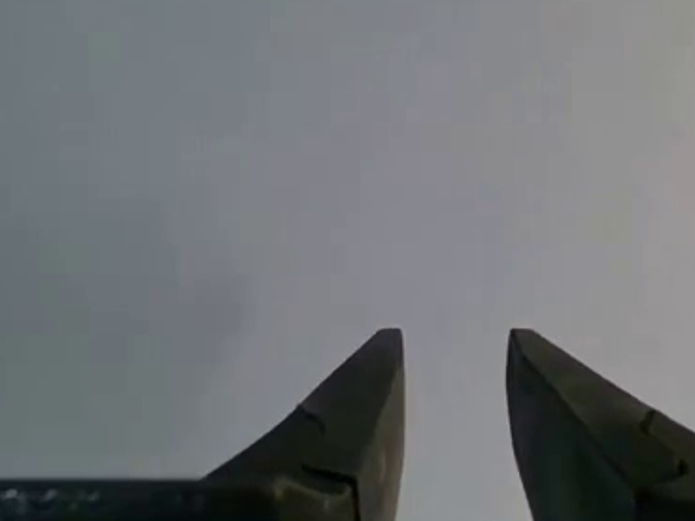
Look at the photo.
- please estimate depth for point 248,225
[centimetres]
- 16.2 centimetres
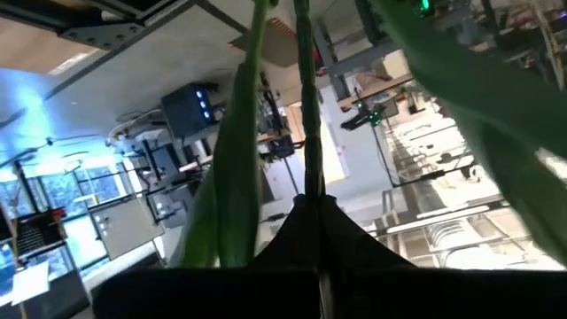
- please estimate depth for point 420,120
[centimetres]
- 325.0 centimetres
